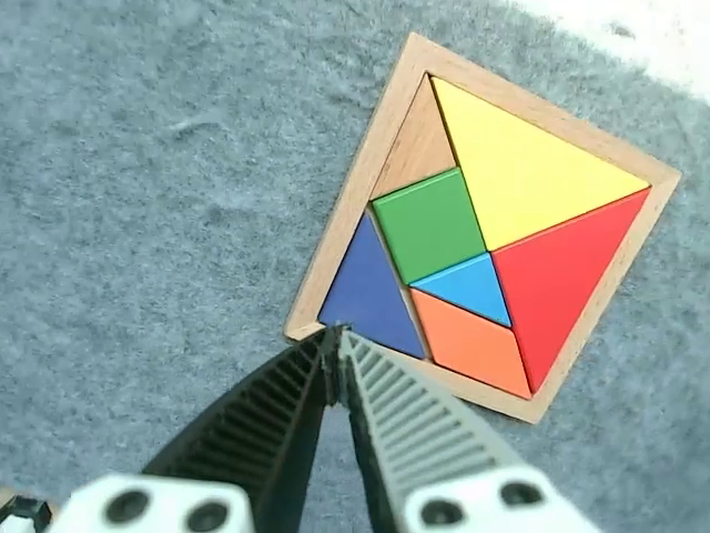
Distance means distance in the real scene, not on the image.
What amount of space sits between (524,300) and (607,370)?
0.203ft

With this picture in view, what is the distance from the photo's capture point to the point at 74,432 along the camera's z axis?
0.680 ft

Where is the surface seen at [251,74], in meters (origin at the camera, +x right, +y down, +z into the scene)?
(-0.037, -0.069, 0.181)

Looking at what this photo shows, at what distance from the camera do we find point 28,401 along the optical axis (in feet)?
0.664

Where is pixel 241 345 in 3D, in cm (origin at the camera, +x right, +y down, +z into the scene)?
(-4.7, 3.3, 20.7)

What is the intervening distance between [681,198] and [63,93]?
244 millimetres

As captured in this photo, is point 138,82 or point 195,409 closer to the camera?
point 138,82

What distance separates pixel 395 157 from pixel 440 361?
0.284ft

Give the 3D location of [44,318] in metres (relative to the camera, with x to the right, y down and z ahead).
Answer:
(-0.120, 0.020, 0.195)

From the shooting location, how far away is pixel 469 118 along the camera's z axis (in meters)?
0.184

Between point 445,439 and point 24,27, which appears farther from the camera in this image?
point 24,27

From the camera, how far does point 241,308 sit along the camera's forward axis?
203 mm

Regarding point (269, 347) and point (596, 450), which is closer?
point (269, 347)

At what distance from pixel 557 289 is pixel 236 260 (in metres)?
0.130

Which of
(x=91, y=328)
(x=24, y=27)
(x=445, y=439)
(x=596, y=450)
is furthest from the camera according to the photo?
(x=596, y=450)

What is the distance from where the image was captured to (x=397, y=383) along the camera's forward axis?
0.106 metres

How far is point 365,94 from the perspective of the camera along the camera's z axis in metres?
0.187

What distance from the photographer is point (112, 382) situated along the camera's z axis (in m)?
0.204

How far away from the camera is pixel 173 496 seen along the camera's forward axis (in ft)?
0.240

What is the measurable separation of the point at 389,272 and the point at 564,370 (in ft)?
0.294

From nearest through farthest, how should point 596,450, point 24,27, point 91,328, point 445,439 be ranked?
point 445,439 < point 24,27 < point 91,328 < point 596,450

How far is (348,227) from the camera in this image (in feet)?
0.631

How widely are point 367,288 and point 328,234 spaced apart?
0.027 meters
